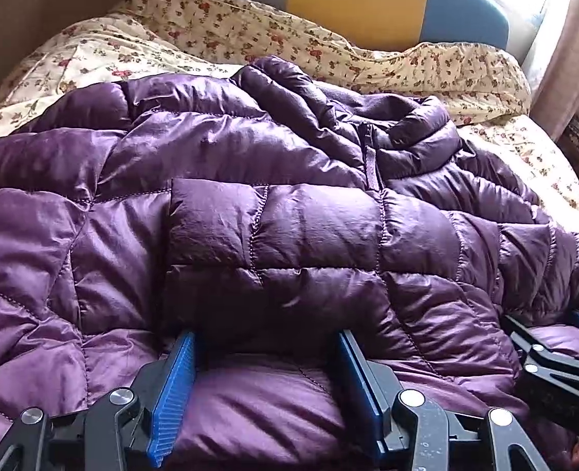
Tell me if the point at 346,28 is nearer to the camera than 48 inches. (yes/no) Yes
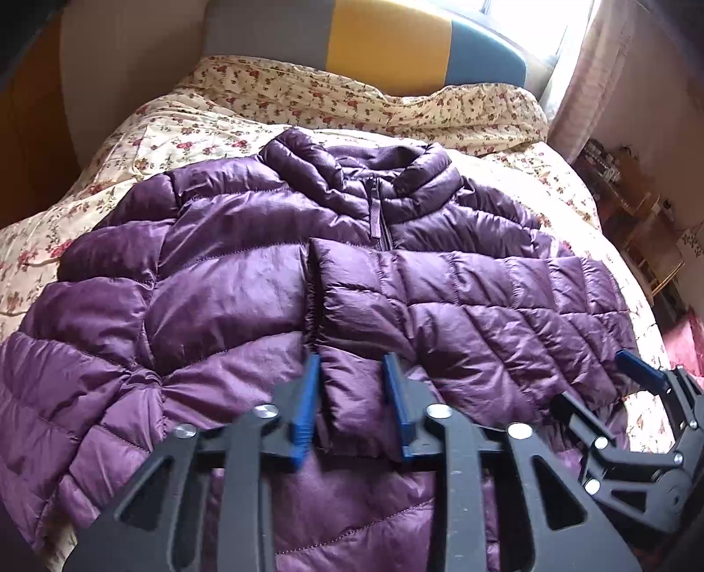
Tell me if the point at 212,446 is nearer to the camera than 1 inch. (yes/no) No
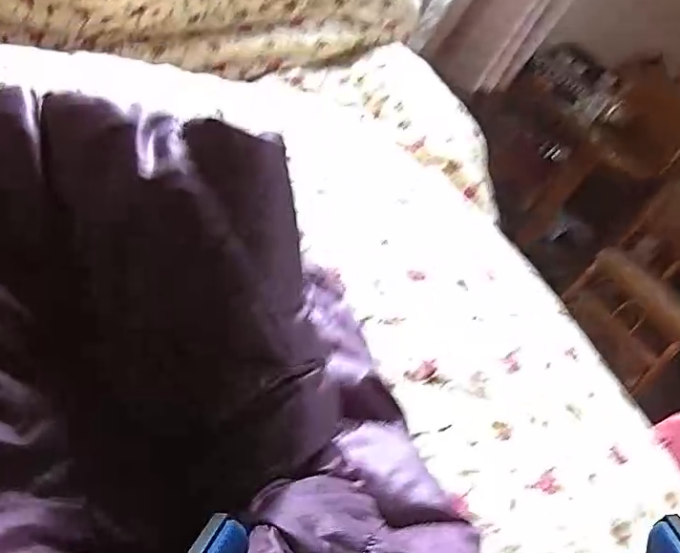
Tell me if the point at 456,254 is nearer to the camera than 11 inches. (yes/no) No
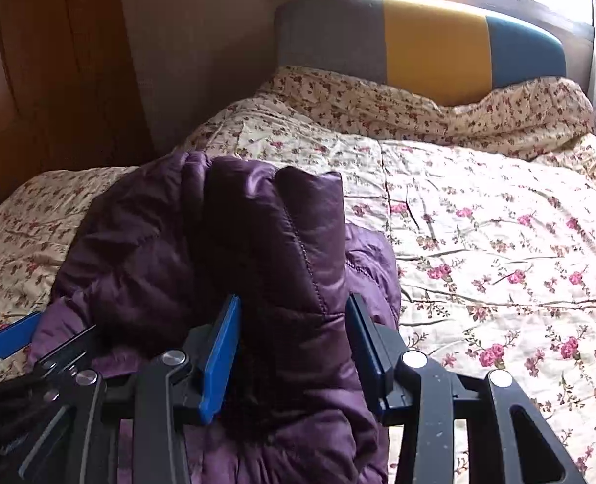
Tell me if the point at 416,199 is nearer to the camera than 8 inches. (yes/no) No
